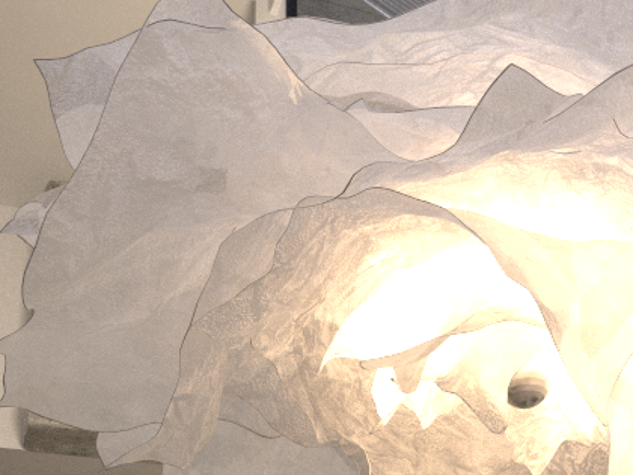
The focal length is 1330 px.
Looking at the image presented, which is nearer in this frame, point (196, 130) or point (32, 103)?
point (196, 130)

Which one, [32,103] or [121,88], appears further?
[32,103]

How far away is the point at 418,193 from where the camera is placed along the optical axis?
1382 mm

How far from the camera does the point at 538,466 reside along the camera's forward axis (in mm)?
1497

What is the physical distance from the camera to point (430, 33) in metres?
1.32

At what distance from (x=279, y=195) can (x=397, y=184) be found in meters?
0.12

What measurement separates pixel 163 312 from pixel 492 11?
0.55 metres

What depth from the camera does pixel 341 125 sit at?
45.9 inches

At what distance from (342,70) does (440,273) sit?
0.71 ft

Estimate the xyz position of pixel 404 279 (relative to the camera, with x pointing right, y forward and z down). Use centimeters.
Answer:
(9, 138, 4)

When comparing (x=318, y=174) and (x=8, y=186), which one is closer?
(x=318, y=174)

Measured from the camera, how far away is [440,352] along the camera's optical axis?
1.37 m

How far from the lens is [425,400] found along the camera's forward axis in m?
1.54

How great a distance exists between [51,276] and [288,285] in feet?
0.73

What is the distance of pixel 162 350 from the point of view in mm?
1503

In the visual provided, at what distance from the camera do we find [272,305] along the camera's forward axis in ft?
4.46

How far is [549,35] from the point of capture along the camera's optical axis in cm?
121

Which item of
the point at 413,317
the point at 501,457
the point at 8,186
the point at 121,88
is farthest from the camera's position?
the point at 8,186

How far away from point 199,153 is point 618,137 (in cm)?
37

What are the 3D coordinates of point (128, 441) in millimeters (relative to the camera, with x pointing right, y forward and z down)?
(-237, 1717, 258)

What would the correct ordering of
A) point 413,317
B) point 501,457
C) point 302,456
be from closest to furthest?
point 413,317, point 501,457, point 302,456

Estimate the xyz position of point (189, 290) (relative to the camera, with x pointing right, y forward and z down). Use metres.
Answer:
(-0.14, 1.48, 0.06)

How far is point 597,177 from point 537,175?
0.06 m
